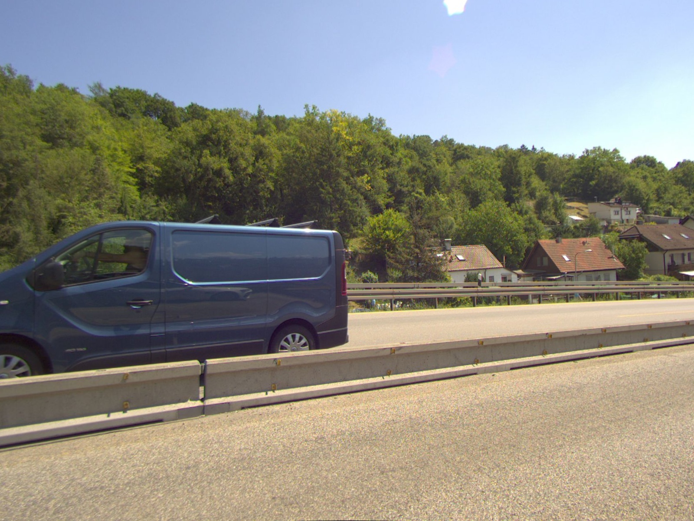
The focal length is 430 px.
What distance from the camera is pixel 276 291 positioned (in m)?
5.60

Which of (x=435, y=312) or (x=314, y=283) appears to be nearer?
(x=314, y=283)

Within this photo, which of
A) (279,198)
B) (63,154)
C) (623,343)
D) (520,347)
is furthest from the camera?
(279,198)

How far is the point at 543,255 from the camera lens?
6167 cm

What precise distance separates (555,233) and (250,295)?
6560 centimetres

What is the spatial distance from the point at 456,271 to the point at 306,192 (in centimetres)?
3177

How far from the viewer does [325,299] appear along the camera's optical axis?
5970mm

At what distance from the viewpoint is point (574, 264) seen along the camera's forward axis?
59.0 m

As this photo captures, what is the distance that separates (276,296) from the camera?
18.5 feet

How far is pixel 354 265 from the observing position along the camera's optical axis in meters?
6.22

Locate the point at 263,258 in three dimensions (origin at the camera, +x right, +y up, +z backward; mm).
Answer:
(-1083, 25, -5558)

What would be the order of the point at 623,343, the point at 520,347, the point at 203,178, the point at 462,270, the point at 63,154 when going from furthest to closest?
the point at 203,178
the point at 462,270
the point at 63,154
the point at 623,343
the point at 520,347

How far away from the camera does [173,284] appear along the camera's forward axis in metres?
4.92

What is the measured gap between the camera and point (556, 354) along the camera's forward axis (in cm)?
683

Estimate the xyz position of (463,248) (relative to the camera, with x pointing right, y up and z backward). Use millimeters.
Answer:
(15723, 1620, -57814)

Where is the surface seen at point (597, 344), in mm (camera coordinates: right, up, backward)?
(4415, -1417, -7475)

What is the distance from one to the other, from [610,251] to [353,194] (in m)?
38.6

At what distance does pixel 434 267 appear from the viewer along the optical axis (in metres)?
43.1

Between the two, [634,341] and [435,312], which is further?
[435,312]

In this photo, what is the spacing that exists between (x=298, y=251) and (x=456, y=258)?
51669mm

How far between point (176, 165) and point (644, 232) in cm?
7302

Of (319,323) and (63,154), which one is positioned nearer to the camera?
(319,323)

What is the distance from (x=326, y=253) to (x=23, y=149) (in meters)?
53.6
